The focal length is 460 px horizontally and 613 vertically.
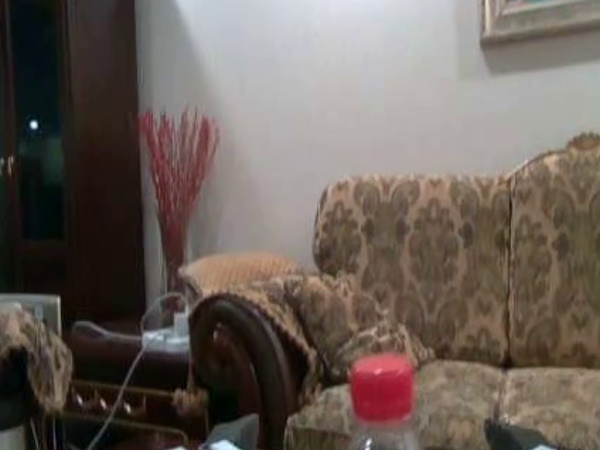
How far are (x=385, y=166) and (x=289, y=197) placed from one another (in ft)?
1.618

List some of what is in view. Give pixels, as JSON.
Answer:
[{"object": "clear plastic bottle", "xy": [384, 426]}]

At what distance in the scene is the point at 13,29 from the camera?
249.6cm

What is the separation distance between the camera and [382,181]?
1782mm

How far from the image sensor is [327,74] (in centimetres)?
220.1

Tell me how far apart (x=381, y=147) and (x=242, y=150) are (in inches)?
28.63

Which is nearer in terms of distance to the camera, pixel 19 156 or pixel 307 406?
pixel 307 406

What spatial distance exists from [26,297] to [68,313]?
21.1 cm

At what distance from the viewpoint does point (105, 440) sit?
5.263 ft

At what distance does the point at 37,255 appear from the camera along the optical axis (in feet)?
7.933

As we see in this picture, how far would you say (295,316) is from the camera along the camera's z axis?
137.8 cm

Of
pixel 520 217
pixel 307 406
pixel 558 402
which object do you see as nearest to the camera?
pixel 558 402

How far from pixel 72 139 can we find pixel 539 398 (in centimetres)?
217.9

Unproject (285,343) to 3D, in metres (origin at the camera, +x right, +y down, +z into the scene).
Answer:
(-0.040, 0.249, 1.281)

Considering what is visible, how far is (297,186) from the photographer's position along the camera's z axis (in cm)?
225.7

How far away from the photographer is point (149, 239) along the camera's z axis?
2664 mm

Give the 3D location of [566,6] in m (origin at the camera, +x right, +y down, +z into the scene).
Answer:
(1.039, -0.640, 1.753)

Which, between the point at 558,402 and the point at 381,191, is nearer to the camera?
the point at 558,402
